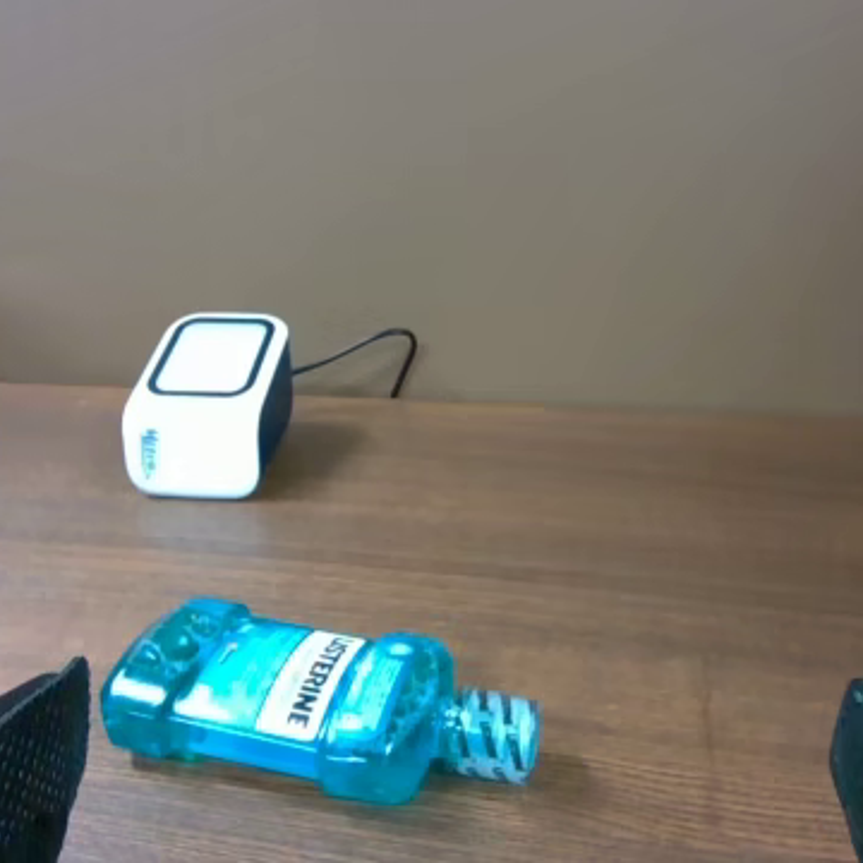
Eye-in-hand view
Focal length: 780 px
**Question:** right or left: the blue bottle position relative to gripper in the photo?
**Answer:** left

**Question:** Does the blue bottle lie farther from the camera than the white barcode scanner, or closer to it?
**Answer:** closer

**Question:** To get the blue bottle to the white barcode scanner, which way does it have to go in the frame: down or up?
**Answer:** up

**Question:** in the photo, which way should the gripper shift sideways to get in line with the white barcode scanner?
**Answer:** left

